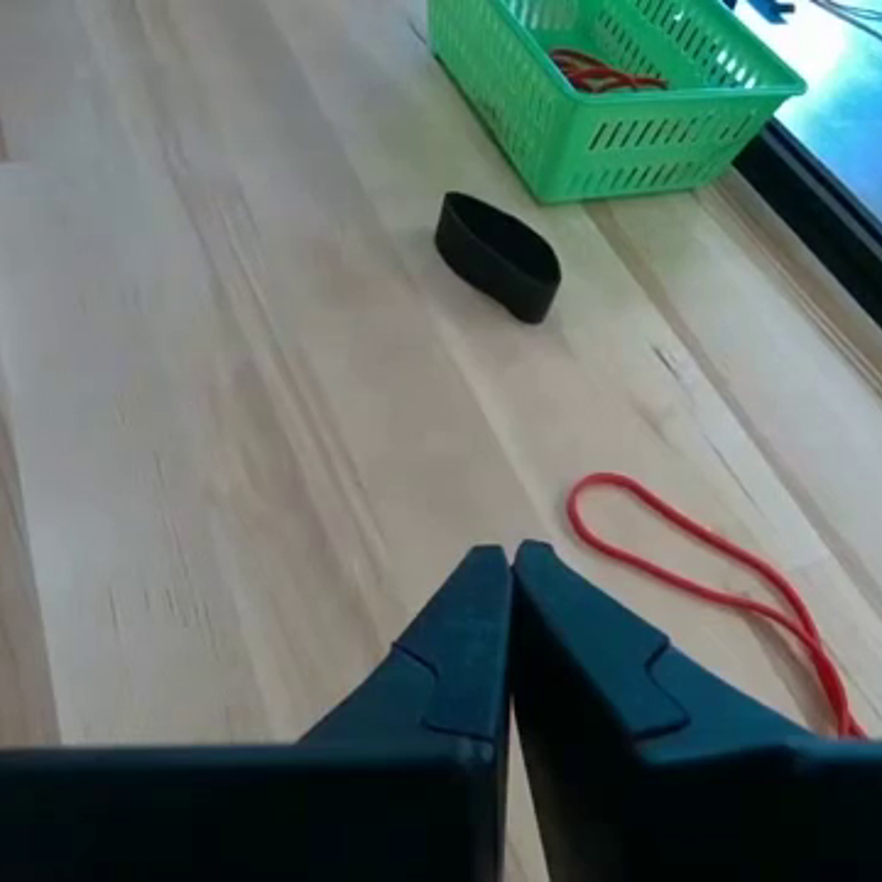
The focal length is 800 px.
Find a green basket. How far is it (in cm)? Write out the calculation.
Pixel: (618, 143)
Opposite edges: (471, 101), (782, 101)
Apparent size = 782 - 471 = 311 px
Actual size: about 12.6 cm
Depth = focal length * actual size / apparent size = 800 * 12.6 / 311 = 32.4 cm
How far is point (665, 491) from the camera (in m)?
0.251
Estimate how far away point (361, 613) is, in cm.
20.6
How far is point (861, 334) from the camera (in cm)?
31.7
